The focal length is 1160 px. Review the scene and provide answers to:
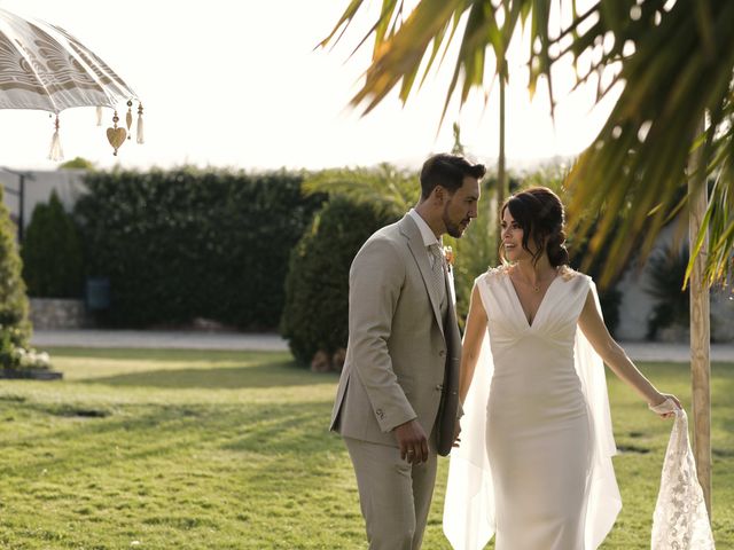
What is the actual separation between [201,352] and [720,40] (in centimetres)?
1629

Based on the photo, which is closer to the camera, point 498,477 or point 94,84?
point 498,477

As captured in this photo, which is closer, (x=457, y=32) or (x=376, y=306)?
(x=457, y=32)

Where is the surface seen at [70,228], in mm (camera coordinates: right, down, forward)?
(-5812, -911, 22750)

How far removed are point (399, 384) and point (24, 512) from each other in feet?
11.8

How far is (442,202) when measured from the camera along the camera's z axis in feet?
12.8

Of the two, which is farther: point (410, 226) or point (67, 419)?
point (67, 419)

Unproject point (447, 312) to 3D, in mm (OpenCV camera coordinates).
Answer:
(282, 130, 4047)

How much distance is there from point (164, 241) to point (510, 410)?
18.7 m

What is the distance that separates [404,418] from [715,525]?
3.76 metres

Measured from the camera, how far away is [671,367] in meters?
15.3

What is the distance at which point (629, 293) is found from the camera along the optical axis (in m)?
20.8

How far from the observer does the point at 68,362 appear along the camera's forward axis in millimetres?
14930

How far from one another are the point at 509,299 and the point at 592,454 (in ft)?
2.39

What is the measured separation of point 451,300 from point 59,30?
10.4 feet

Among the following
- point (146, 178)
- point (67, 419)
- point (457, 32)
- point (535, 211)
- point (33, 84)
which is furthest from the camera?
point (146, 178)

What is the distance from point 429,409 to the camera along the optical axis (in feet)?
12.9

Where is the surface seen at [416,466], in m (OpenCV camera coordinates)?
(0.17, 0.66, 3.98)

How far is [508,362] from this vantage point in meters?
4.54

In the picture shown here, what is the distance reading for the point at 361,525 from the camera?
6.63m

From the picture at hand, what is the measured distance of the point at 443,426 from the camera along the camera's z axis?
4.05 meters

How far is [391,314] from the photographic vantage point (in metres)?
3.82

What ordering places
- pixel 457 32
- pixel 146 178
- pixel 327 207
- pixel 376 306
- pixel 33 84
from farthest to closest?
1. pixel 146 178
2. pixel 327 207
3. pixel 33 84
4. pixel 376 306
5. pixel 457 32
